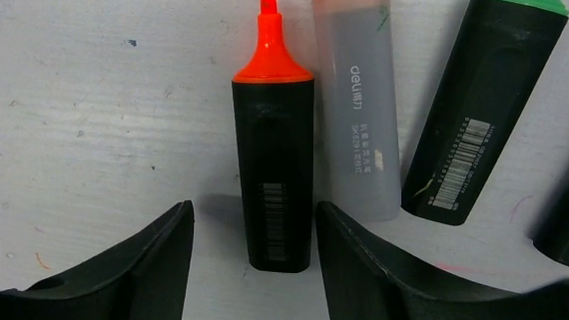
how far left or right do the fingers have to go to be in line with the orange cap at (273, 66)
Right: 0.6 centimetres.
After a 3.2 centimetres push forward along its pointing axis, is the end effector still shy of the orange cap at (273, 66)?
No.
